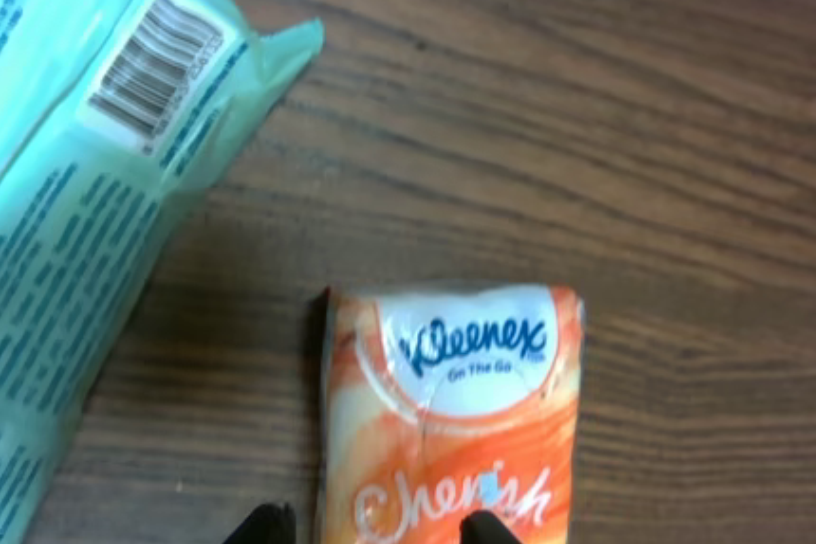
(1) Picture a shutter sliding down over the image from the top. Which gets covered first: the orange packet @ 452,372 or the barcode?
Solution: the barcode
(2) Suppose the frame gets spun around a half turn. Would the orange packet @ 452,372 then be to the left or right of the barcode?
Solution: left
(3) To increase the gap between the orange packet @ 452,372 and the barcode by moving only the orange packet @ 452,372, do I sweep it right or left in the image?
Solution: right
